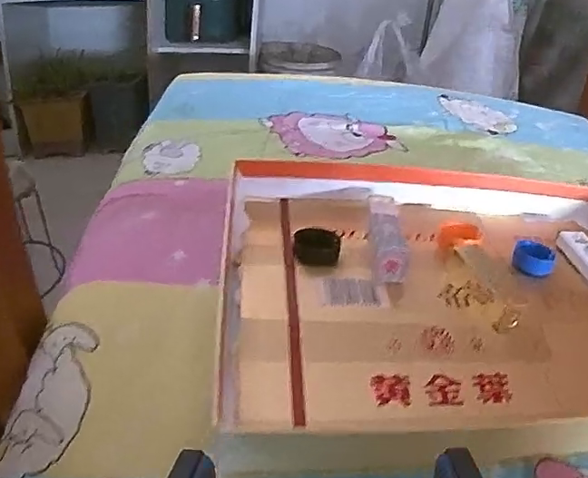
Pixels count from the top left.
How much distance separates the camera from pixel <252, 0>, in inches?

63.6 in.

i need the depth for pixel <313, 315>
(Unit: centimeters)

30.3 cm.

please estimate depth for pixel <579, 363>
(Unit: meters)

0.290 m.

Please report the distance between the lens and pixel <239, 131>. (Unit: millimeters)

516 mm.

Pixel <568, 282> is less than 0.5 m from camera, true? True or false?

True.

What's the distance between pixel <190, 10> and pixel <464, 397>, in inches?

65.6 in.

